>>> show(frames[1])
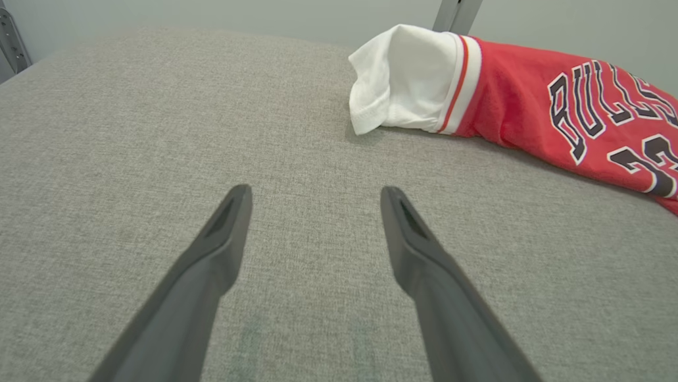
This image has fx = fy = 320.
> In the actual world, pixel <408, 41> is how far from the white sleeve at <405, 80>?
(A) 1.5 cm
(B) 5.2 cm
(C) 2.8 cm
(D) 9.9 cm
(C)
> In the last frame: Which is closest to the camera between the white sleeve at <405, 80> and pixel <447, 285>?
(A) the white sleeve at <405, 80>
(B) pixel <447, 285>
(B)
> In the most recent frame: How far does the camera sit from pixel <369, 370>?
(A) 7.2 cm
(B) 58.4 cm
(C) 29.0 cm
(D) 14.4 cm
(D)
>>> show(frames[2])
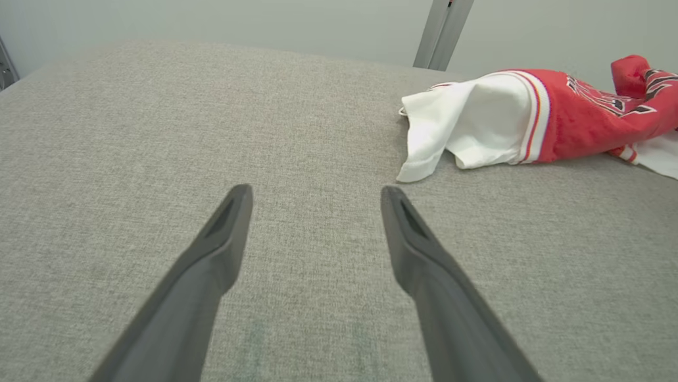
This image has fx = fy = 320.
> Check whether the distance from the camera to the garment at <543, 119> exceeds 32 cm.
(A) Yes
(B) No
(B)
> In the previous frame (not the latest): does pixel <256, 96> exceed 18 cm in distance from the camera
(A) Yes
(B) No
(A)
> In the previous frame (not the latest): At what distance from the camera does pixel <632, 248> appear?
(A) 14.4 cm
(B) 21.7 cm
(B)
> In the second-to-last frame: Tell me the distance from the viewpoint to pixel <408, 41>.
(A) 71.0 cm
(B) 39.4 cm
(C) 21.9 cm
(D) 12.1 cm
(C)
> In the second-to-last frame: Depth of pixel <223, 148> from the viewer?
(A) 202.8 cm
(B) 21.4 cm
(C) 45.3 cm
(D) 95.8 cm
(B)
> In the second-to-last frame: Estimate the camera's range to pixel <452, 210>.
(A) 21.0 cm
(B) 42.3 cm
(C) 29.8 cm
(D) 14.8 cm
(A)
